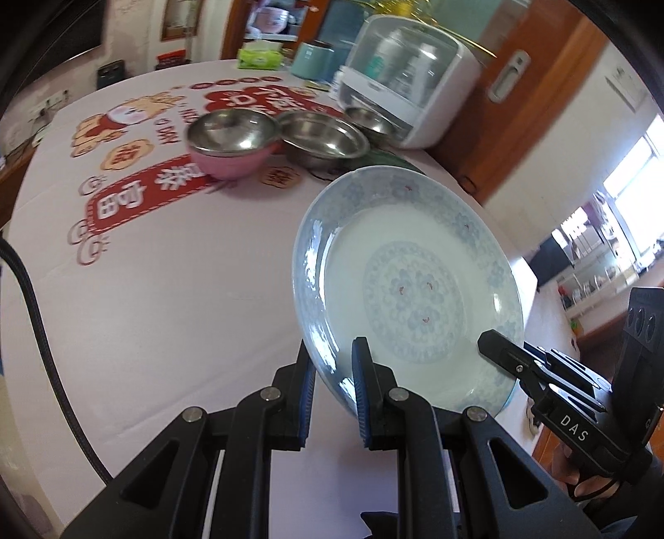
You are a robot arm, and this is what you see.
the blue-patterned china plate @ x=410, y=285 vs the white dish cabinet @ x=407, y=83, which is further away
the white dish cabinet
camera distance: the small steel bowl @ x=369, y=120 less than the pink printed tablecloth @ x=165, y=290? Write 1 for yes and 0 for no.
0
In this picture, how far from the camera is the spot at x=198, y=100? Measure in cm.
39.4 cm
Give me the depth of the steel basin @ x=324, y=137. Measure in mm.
387 mm
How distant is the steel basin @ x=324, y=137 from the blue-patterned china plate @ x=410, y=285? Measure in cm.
34.4 cm
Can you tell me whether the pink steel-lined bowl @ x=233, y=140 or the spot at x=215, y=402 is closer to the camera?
the spot at x=215, y=402
